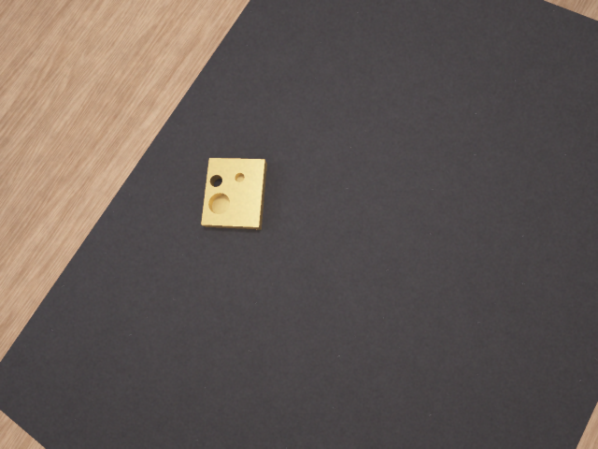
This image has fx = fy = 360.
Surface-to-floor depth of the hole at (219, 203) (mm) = 17mm
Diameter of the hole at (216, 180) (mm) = 22mm
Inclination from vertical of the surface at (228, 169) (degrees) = 90°
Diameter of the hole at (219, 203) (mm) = 36mm
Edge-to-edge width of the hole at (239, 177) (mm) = 16mm
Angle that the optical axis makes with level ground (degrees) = 77°
